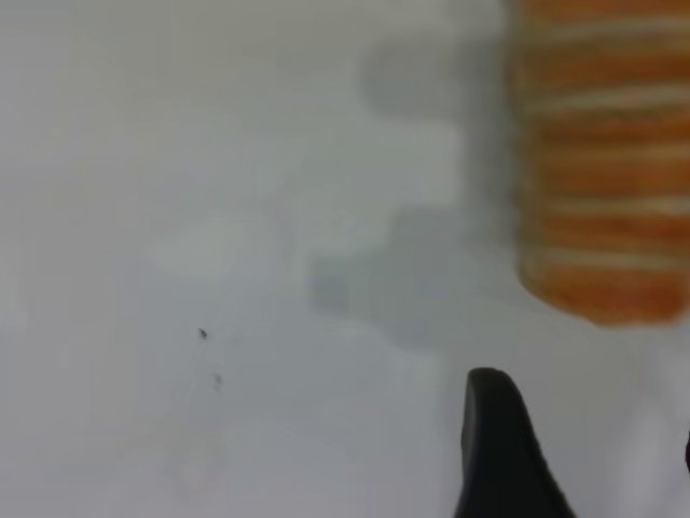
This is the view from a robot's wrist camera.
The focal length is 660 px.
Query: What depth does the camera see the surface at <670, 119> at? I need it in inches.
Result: The camera is 7.0 inches from the surface at <670, 119>.
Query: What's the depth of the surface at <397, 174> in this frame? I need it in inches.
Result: Somewhere near 9.3 inches.
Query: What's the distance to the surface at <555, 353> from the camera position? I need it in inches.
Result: Roughly 9.4 inches from the viewpoint.
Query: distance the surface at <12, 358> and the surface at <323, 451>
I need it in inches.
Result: Roughly 5.4 inches in a straight line.
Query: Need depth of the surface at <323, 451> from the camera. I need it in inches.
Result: About 10.3 inches.
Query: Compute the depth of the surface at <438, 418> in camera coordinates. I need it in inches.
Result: It's about 9.8 inches away.
